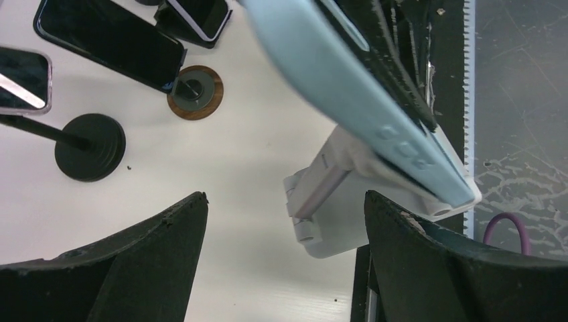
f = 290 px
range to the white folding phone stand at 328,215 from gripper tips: 0.037 m
